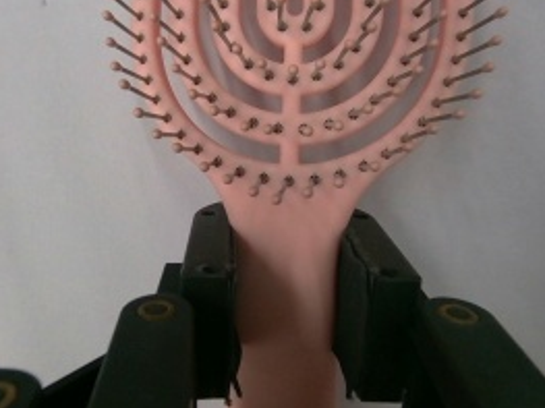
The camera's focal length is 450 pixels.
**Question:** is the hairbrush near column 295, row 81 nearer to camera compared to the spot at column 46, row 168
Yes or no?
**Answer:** Yes.

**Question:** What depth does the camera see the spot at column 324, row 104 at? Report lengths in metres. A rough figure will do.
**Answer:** ~0.07 m.

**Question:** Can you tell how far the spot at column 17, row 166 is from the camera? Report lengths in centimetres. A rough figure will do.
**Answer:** ~11 cm.

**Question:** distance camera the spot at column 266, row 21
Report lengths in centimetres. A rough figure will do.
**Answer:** ~7 cm.

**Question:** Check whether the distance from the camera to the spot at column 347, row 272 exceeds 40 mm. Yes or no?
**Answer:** Yes.

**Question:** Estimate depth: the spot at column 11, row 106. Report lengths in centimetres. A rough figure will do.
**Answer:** ~11 cm.

